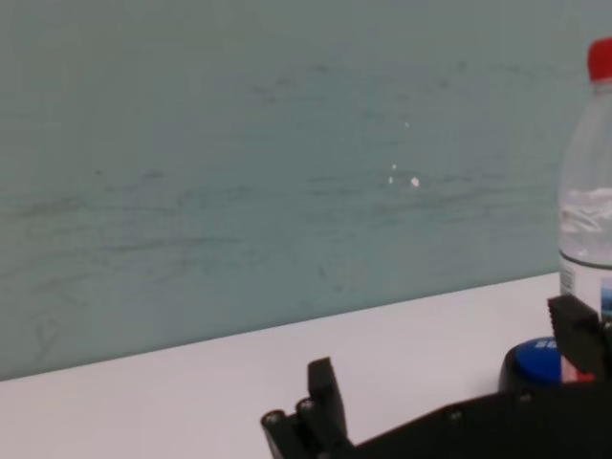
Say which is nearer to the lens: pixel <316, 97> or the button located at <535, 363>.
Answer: the button located at <535, 363>
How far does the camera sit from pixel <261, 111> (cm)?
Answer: 51.8 centimetres
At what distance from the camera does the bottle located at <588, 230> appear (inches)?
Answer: 10.3 inches
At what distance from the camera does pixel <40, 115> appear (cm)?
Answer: 46.9 centimetres
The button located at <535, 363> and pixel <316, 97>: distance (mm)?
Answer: 300 millimetres
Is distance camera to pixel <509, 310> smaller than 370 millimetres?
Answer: nope
